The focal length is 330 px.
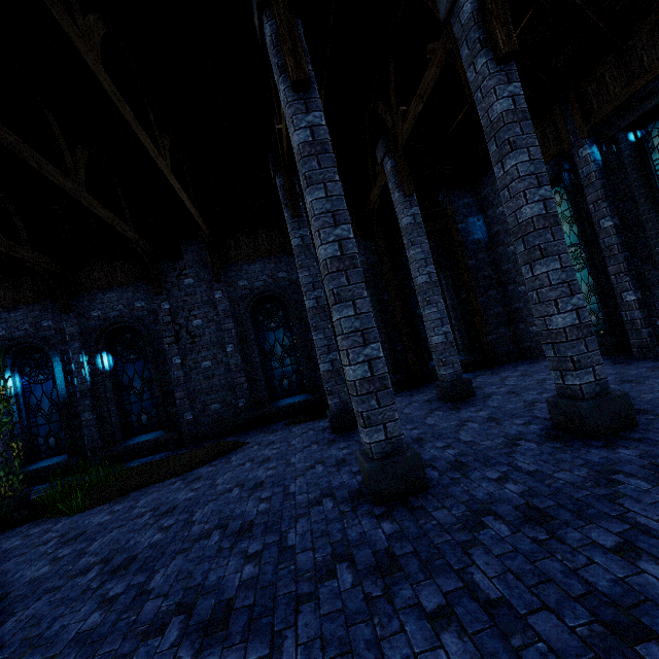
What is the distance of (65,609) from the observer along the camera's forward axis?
136 inches

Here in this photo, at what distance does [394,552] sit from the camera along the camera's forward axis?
3.09m

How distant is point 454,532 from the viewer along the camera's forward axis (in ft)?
10.4

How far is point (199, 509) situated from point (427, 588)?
13.4 ft

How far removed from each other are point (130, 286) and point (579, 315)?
1253 cm

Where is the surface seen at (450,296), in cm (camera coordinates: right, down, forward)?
(462, -128, 1258)

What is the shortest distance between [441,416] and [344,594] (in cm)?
522

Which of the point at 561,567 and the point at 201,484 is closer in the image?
the point at 561,567

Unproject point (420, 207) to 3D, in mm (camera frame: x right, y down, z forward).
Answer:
(3546, -4748, 12820)

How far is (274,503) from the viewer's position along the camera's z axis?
4859mm

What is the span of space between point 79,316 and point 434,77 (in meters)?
12.4

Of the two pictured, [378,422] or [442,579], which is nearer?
[442,579]

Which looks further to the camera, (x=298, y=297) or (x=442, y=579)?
(x=298, y=297)

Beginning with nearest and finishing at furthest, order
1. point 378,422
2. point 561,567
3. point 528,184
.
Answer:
point 561,567, point 378,422, point 528,184

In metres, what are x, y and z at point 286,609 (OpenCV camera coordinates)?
(-0.35, 2.30, 2.71)

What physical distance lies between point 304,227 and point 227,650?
783cm

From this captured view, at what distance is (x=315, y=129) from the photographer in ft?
14.7

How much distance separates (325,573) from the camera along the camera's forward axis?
119 inches

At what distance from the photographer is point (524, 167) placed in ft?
15.6

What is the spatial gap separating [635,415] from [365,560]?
15.3 feet

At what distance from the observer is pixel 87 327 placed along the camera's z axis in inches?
440

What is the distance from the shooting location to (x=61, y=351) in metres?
11.0

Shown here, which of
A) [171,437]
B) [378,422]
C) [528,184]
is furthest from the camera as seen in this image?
[171,437]
